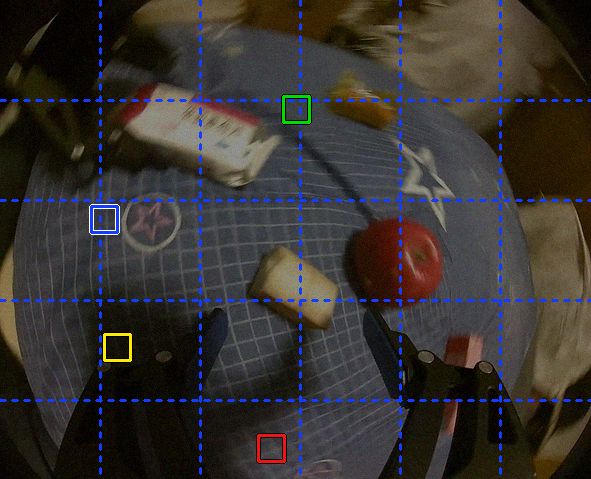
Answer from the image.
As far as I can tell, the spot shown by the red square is 16 cm from the camera.
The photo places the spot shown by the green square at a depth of 25 cm.
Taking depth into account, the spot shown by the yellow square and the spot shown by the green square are 32 cm apart.
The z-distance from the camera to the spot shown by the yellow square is 13 cm.
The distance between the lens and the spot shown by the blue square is 15 cm.
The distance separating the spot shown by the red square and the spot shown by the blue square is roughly 26 cm.
